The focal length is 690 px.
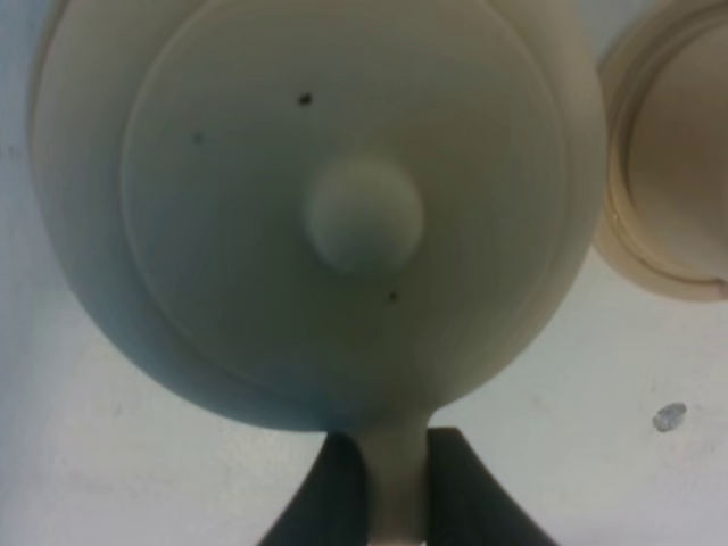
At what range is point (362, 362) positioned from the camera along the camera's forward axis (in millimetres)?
95

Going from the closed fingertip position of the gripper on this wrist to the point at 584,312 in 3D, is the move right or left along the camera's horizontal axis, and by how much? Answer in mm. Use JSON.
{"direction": "right", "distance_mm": 50}

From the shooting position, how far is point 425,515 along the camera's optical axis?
101 mm

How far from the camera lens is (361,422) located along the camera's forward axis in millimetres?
99

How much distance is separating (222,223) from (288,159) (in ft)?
0.040

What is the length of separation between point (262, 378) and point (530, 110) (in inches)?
2.05

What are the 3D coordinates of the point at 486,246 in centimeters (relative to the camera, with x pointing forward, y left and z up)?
(9.3, -1.6, 0.4)

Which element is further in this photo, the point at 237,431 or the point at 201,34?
the point at 237,431

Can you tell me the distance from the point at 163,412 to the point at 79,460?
2.2cm

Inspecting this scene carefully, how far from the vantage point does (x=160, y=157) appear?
0.294 ft

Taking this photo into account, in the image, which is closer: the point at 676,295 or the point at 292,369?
the point at 292,369

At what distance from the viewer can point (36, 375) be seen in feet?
0.499

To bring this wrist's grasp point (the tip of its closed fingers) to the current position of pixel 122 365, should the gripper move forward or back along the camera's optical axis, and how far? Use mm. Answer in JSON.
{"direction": "forward", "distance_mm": 31}

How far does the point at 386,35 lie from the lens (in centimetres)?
8.6

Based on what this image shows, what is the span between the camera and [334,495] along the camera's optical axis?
9.5 cm

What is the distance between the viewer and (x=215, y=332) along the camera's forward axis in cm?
9.5

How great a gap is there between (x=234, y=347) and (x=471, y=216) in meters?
0.037

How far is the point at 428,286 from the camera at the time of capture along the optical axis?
93mm

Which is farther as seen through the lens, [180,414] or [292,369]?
[180,414]

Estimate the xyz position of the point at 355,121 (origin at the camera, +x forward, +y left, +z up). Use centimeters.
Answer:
(8.7, 0.2, 2.0)

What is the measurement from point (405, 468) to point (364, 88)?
0.172 feet

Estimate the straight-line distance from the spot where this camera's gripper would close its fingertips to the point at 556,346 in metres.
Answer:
0.067

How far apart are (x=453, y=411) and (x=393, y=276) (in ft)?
0.295

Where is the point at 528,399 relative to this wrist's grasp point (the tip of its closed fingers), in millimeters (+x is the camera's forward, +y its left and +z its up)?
(52, -37, -1)

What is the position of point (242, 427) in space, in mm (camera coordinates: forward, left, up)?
(164, 30, -35)
